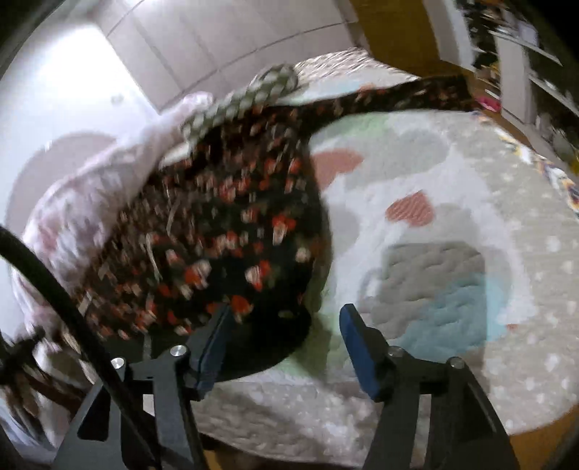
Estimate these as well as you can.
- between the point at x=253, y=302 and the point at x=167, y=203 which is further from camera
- The point at x=167, y=203.
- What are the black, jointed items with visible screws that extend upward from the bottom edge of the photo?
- They are the fingers of a gripper.
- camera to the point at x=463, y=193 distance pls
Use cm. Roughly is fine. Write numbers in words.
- Seventeen centimetres.
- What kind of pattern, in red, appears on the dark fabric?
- Floral
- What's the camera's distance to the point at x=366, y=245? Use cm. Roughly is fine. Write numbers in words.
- Nineteen centimetres.
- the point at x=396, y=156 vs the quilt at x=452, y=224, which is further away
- The point at x=396, y=156.
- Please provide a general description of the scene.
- The photo shows a bed covered with a pale printed sheet, on which a dark piece of fabric is spread out. Bundled pale fabric lies along the left side of the bed. A white shelving unit holding assorted items is visible in the background at the upper right.
